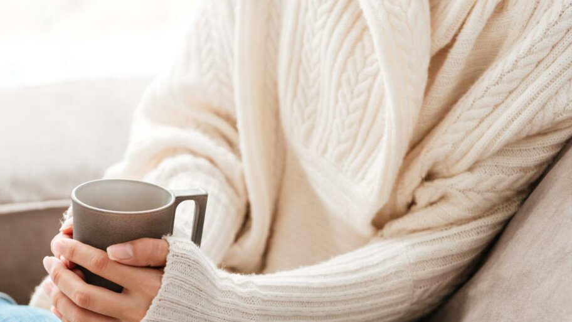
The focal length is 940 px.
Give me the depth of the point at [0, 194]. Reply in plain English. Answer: In camera coordinates, the point at [0, 194] has a depth of 109.1 cm.
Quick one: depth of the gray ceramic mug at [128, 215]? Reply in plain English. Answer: The depth of the gray ceramic mug at [128, 215] is 75.0 cm.
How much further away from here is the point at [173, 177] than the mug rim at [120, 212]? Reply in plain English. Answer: Relative to the camera, the point at [173, 177] is deeper than the mug rim at [120, 212] by 25.4 cm.
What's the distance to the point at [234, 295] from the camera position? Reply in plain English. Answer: Along the camera's viewing axis, the point at [234, 295] is 85.8 cm out.
